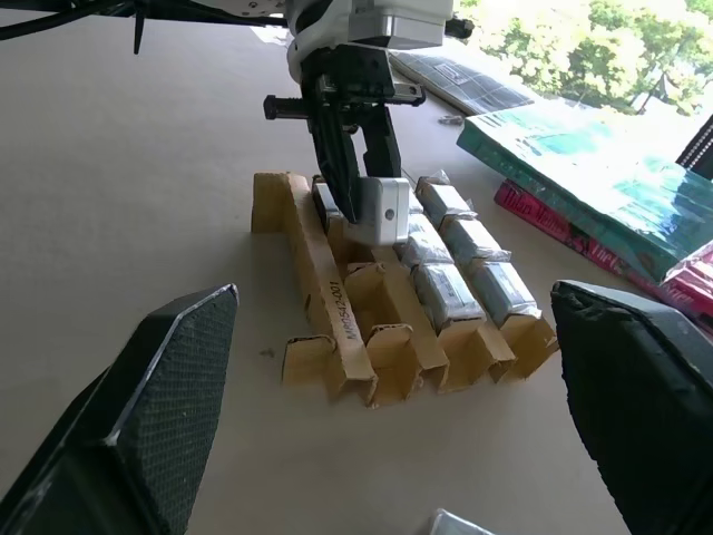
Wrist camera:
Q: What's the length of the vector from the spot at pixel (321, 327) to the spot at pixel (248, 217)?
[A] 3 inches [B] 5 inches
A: B
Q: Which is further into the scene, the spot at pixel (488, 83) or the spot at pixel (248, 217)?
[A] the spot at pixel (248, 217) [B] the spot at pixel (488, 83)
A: B
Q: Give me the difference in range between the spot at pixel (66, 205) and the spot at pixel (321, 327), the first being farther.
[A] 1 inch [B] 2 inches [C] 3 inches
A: B
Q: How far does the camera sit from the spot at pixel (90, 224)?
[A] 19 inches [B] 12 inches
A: B
